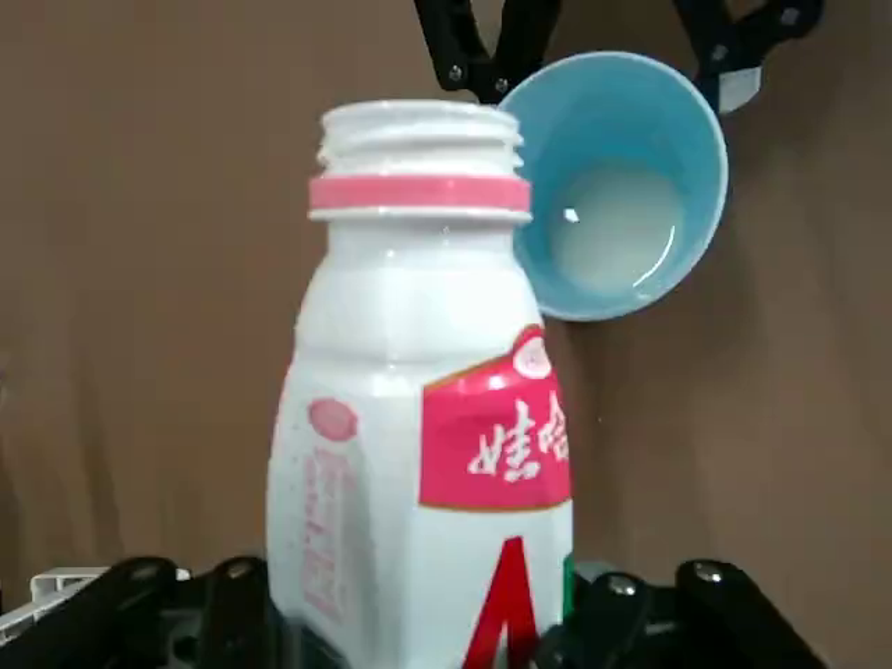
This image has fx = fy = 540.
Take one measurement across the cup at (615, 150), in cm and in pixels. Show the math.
Actual size: about 7.8 cm
Edges: (606, 52), (632, 311)
Size in the image = sqrt((632 - 606)^2 + (311 - 52)^2) = 260 px
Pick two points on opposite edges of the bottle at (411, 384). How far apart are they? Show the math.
Actual size: about 4.8 cm
Edges: (285, 384), (558, 384)
Size in the image = 558 - 285 = 273 px
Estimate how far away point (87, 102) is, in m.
0.355
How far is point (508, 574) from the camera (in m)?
0.088
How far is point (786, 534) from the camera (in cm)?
21.2
